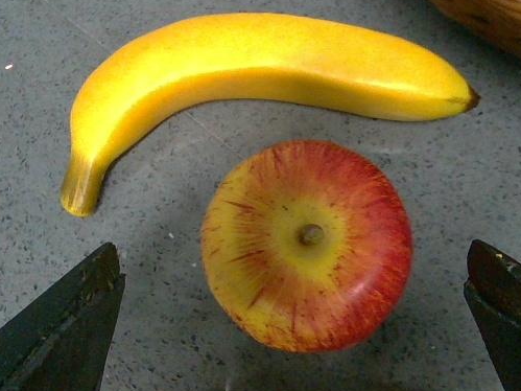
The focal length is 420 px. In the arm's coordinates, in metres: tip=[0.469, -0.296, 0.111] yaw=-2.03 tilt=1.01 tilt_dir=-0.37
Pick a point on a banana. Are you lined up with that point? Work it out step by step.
Banana: at (302, 60)
Spot straight below the gripper: (291, 256)
Offset right in the image ≈ 0.007 m
Offset up in the image ≈ 0.092 m
Image right, in the arm's axes = (cos(yaw), sin(yaw)) = (cos(-2.03), sin(-2.03)) = (-0.443, -0.896)
Image up, in the arm's axes = (-sin(yaw), cos(yaw)) = (0.896, -0.443)
Move = offset right * image right + offset up * image up = 0.007 * (-0.443, -0.896) + 0.092 * (0.896, -0.443) = (0.079, -0.047) m
Goal = tip + move = (0.469, -0.296) + (0.079, -0.047) = (0.548, -0.343) m
Distance to move = sqrt(0.079^2 + (-0.047)^2) = 0.092 m
Lined up (within 0.02 m)? 0.092 >= 0.02, so no
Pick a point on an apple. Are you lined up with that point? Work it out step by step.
Apple: at (306, 236)
Spot straight below the gripper: (291, 256)
Offset right in the image ≈ 0.004 m
Offset up in the image ≈ 0.005 m
Image right, in the arm's axes = (cos(yaw), sin(yaw)) = (cos(-2.03), sin(-2.03)) = (-0.443, -0.896)
Image up, in the arm's axes = (-sin(yaw), cos(yaw)) = (0.896, -0.443)
Move = offset right * image right + offset up * image up = 0.004 * (-0.443, -0.896) + 0.005 * (0.896, -0.443) = (0.003, -0.006) m
Goal = tip + move = (0.469, -0.296) + (0.003, -0.006) = (0.472, -0.302) m
Distance to move = sqrt(0.003^2 + (-0.006)^2) = 0.007 m
Lined up (within 0.02 m)? 0.007 < 0.02, so yes
